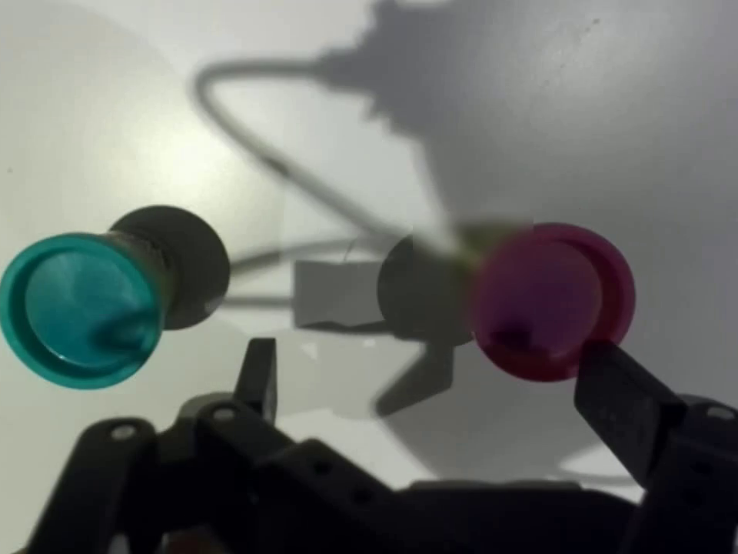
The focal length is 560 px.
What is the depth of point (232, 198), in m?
0.22
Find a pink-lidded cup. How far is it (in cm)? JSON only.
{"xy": [554, 282], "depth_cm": 17.8}
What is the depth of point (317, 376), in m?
0.24
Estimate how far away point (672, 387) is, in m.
0.24
